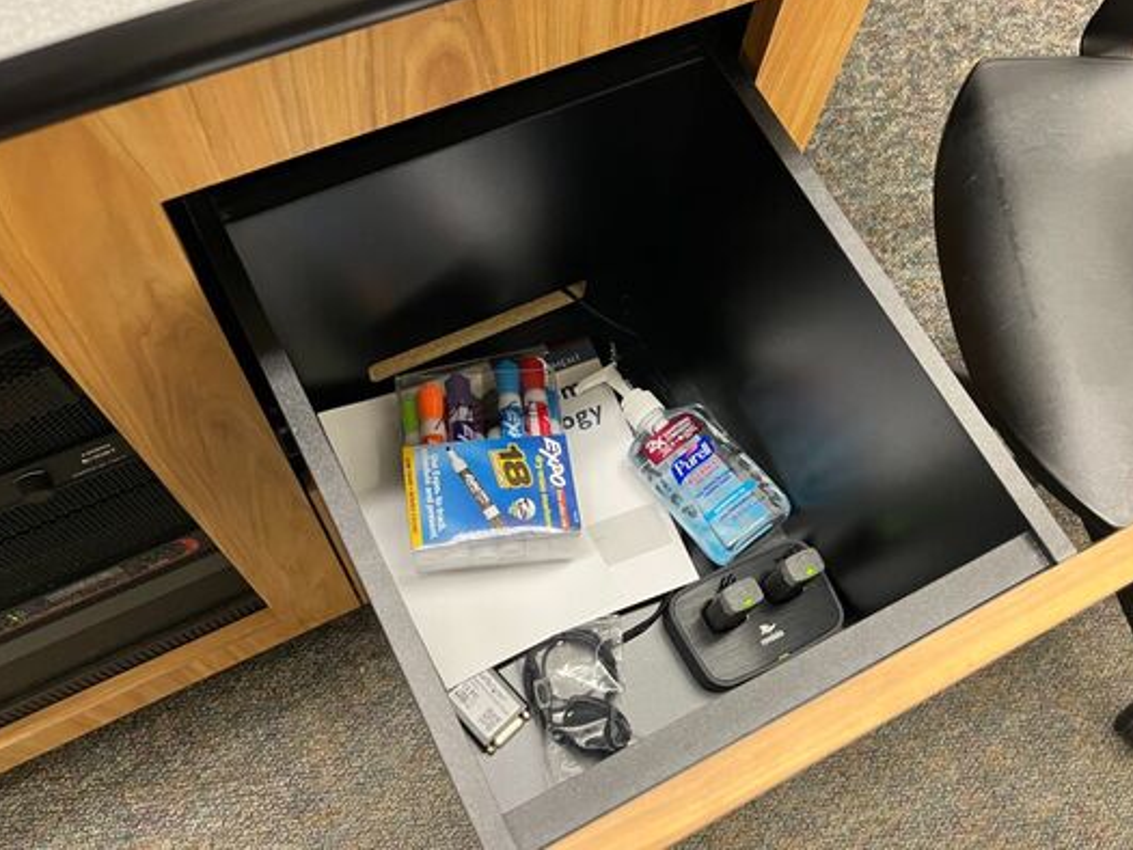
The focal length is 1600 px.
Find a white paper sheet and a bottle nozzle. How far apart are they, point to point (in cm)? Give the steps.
White paper sheet: pixel (516, 590), depth ≈ 109.4 cm
Bottle nozzle: pixel (626, 393), depth ≈ 113.4 cm
Difference in the image plane ≈ 15.5 cm
Depth difference = 113.4 - 109.4 = 4.0 cm
Distance = √(difference in the image plane² + depth difference²) = √(15.5² + 4.0²) = 16.0 cm
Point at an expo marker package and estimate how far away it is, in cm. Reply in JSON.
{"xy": [486, 464], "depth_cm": 104.6}
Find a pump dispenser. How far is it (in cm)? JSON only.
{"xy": [695, 471], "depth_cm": 110.3}
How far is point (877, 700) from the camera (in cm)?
80.9
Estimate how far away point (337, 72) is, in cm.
79.1
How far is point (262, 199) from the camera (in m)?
0.891
